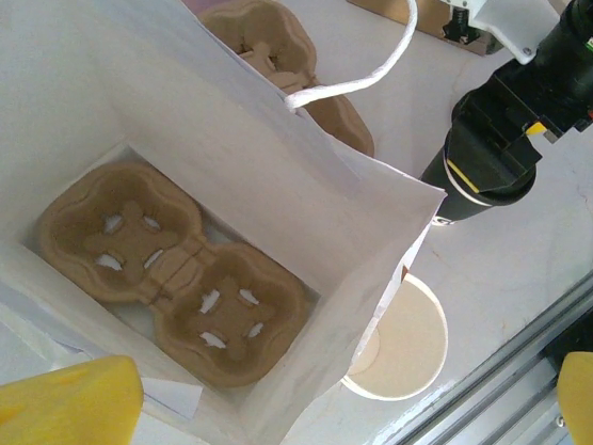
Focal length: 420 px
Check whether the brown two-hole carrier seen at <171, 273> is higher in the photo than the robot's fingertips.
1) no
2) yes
2
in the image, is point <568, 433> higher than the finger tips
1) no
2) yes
1
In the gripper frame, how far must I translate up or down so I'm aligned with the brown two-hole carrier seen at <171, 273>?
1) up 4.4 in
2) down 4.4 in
2
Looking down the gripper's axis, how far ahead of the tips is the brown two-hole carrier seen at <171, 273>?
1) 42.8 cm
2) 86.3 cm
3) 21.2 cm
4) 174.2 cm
3
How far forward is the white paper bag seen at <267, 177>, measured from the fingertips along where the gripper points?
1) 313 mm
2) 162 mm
2
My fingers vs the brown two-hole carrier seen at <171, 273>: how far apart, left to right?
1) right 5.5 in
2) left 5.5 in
2
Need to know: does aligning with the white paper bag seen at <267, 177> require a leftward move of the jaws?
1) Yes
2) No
1
